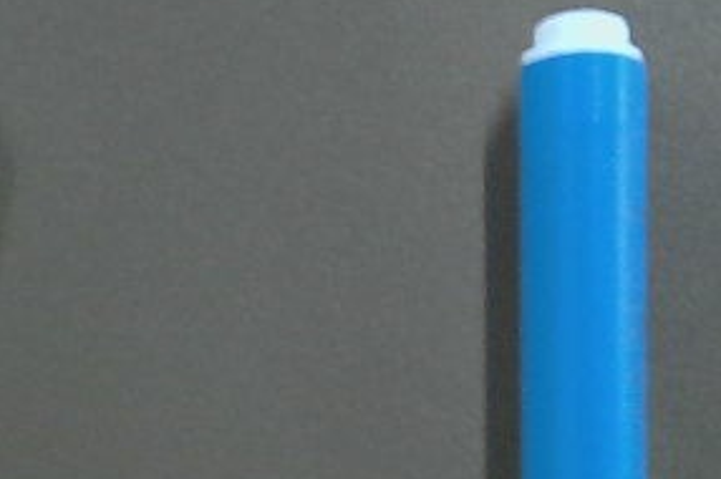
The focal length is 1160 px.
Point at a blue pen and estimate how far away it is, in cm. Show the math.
Location: (586, 99)
Endpoints: (523, 471), (644, 471)
Span in the image = 644 - 523 = 121 px
True span ≈ 1.5 cm
Distance from the camera = focal length · true span / span in the image = 1160 · 1.5 / 121 = 14.4 cm
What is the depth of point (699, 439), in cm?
15.8
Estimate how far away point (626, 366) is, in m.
0.143
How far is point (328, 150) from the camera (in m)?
0.158
